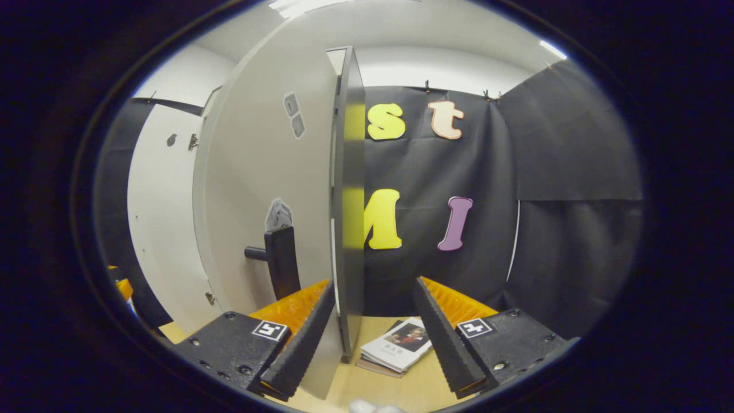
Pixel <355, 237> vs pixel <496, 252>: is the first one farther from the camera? No
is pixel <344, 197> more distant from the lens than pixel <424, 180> No
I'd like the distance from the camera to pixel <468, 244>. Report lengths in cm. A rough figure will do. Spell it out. Eighty centimetres
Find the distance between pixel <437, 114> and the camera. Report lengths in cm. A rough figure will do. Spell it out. Seventy-nine centimetres
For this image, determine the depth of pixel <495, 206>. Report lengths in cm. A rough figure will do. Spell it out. Seventy-six centimetres
